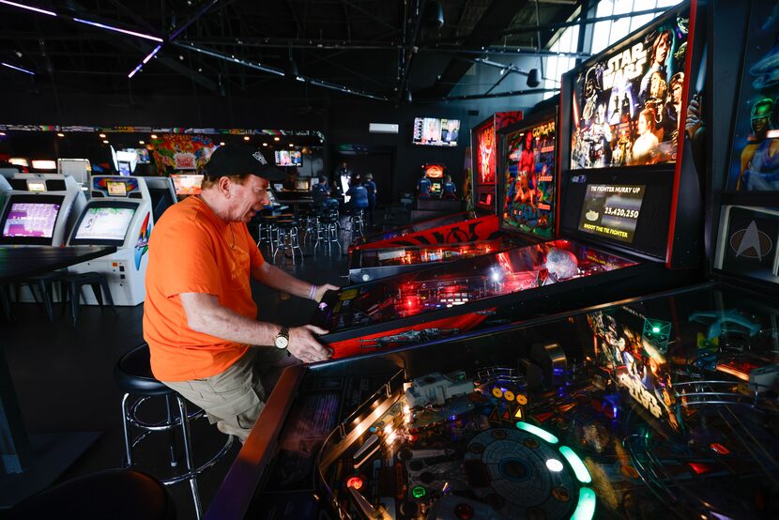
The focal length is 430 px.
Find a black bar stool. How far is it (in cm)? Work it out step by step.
Pixel: (147, 389)
Edge pixels: (123, 357), (202, 514)
Span in pixels = √((202 − 123)² + (514 − 357)²) = 176 px
Physical span ≈ 61.7 cm
Depth = focal length × physical span / span in pixels = 430 × 61.7 / 176 = 150.7 cm
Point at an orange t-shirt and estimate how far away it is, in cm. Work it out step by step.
Pixel: (194, 270)
Edge pixels: (183, 379), (206, 205)
Span in pixels = √((206 − 183)² + (379 − 205)²) = 176 px
Physical span ≈ 56.2 cm
Depth = focal length × physical span / span in pixels = 430 × 56.2 / 176 = 137.3 cm
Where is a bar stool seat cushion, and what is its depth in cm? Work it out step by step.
Pixel: (101, 497)
Edge pixels: (4, 516), (169, 494)
Span in pixels = √((169 − 4)² + (516 − 494)²) = 166 px
Physical span ≈ 34.4 cm
Depth = focal length × physical span / span in pixels = 430 × 34.4 / 166 = 89.1 cm
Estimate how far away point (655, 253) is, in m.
1.41
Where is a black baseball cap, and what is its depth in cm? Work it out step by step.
Pixel: (241, 163)
Edge pixels: (209, 159), (285, 174)
Span in pixels = √((285 − 209)² + (174 − 159)²) = 77 px
Physical span ≈ 25.8 cm
Depth = focal length × physical span / span in pixels = 430 × 25.8 / 77 = 144.1 cm
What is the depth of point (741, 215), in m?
1.23
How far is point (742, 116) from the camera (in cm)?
121.5
